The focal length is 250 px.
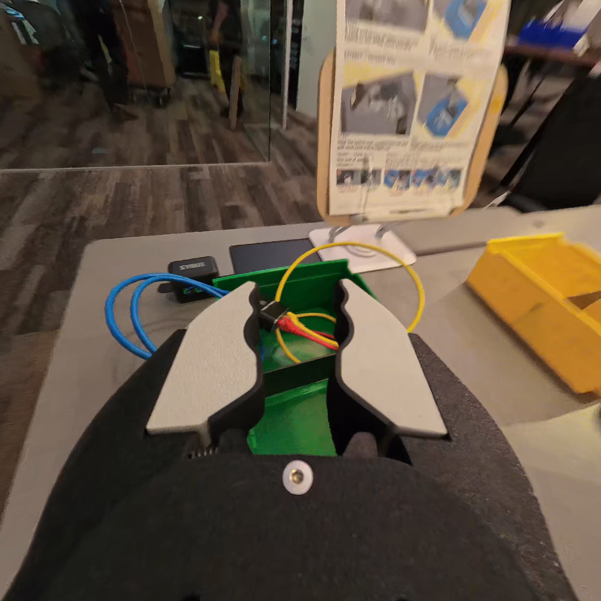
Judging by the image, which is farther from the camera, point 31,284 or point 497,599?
point 31,284

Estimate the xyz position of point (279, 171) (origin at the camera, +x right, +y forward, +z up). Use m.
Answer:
(-0.221, 2.595, 1.329)

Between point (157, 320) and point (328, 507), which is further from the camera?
point (157, 320)

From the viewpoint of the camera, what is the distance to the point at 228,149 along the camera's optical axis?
112.52 inches

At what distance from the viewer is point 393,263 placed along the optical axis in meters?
0.575

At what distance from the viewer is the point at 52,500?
4.9 cm

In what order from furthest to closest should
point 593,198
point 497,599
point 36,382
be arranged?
point 593,198
point 36,382
point 497,599

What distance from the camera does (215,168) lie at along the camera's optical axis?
246.7cm

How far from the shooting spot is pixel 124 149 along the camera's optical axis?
2572 millimetres

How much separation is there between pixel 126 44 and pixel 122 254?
197.86 inches

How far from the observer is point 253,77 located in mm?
4160

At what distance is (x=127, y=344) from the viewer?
0.680 feet

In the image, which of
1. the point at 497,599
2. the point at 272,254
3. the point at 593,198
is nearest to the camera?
the point at 497,599

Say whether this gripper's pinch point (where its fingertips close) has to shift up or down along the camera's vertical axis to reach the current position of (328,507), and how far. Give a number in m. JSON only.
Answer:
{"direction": "down", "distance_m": 0.046}

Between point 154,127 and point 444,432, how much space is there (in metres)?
4.116

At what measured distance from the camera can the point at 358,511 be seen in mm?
45

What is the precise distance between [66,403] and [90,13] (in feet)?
17.950

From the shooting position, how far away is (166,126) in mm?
3117

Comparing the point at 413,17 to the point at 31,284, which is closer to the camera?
the point at 413,17

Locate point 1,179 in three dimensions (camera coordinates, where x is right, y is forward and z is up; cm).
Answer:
(-231.7, 195.6, 93.8)

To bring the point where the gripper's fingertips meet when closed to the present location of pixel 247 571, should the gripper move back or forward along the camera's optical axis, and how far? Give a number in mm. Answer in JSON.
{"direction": "back", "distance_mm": 105}

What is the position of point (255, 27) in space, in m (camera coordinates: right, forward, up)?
(-0.646, 3.649, 3.948)

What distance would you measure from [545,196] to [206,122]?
3.772 meters

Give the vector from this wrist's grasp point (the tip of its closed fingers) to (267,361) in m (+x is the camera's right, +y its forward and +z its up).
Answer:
(-0.049, 0.238, -0.101)

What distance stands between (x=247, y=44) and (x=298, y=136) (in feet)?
5.942

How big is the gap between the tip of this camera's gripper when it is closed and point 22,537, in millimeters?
360

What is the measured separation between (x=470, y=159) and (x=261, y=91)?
4818 mm
